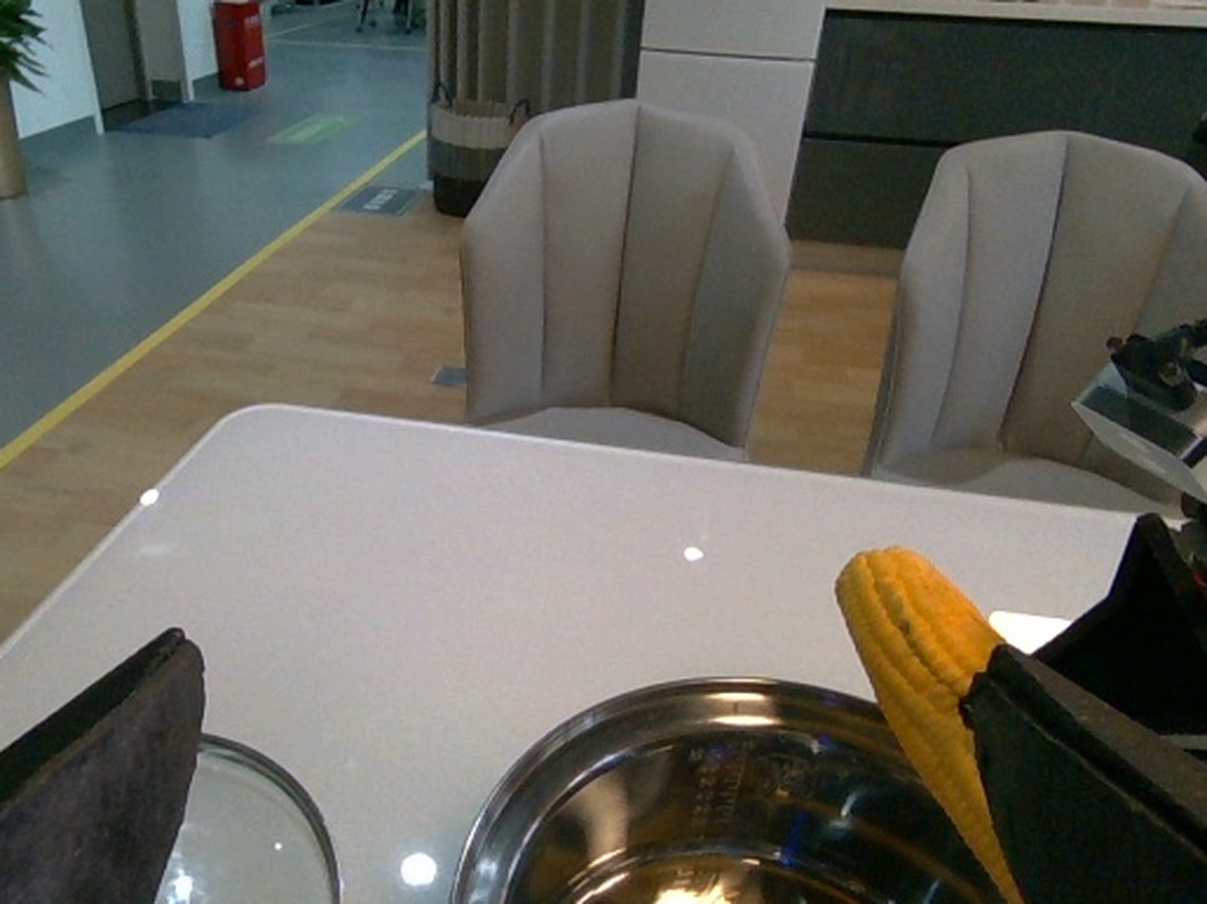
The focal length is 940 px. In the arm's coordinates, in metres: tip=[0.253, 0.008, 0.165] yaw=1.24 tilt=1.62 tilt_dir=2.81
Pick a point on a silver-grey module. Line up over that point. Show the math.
Silver-grey module: pixel (1165, 415)
Where the gripper would land: below the image
Offset right in the image: about 0.167 m
Offset up in the image: about 0.141 m
Image right, in the arm's axes = (cos(yaw), sin(yaw)) = (cos(1.24), sin(1.24)) = (0.325, 0.946)
Image up, in the arm's axes = (-sin(yaw), cos(yaw)) = (-0.946, 0.325)
Move = offset right * image right + offset up * image up = 0.167 * (0.325, 0.946) + 0.141 * (-0.946, 0.325) = (-0.079, 0.204) m
Target = tip + move = (0.253, 0.008) + (-0.079, 0.204) = (0.174, 0.212) m
Length of the move = sqrt((-0.079)^2 + 0.204^2) = 0.219 m
Lined up already (within 0.02 m)? 0.219 >= 0.02, so no
